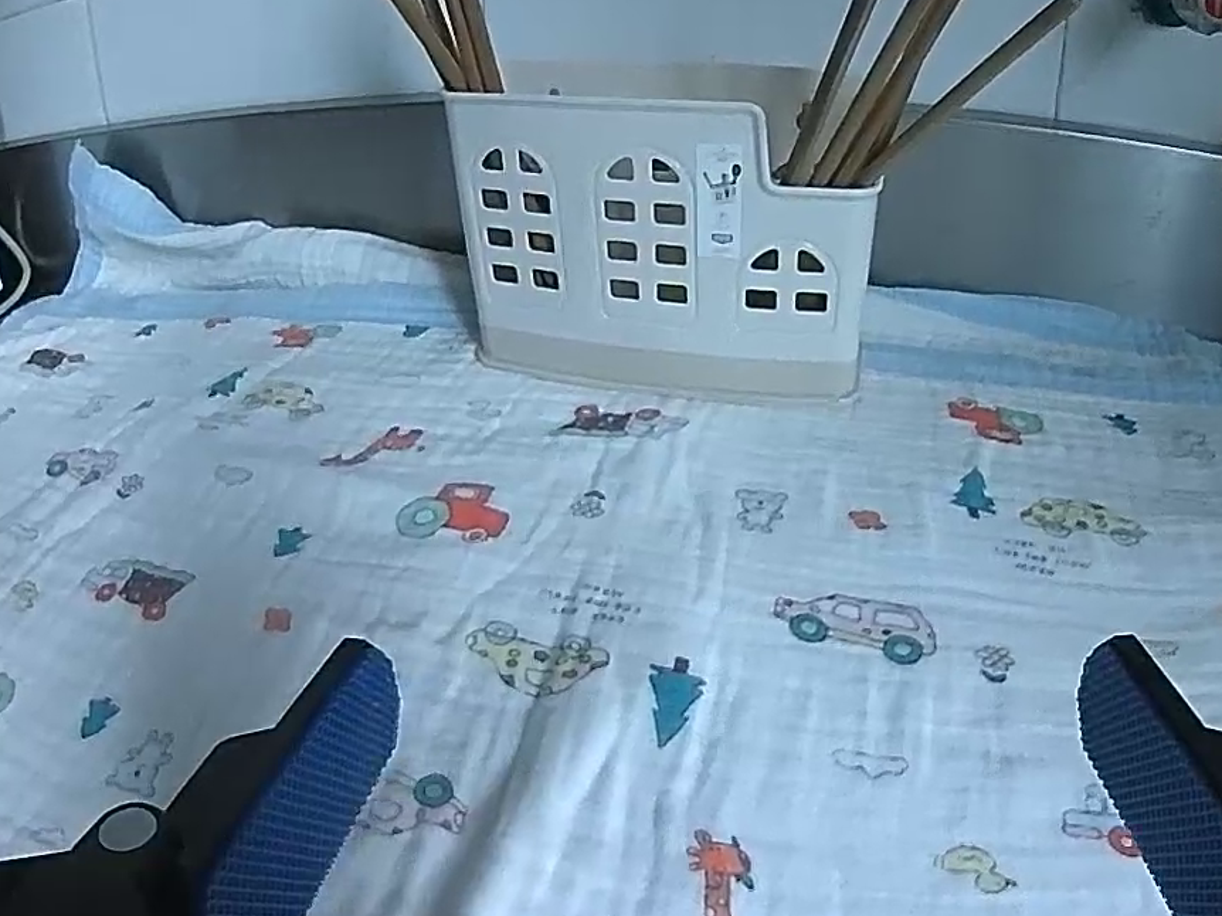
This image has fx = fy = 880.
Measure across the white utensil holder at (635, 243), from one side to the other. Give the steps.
Physical span ≈ 15.4 cm
Edge pixels: (659, 389), (662, 69)
Apparent span = √((662 - 659)² + (389 - 69)²) = 320 px
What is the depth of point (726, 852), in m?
0.220
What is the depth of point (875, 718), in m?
0.259
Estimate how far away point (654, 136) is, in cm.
34.5
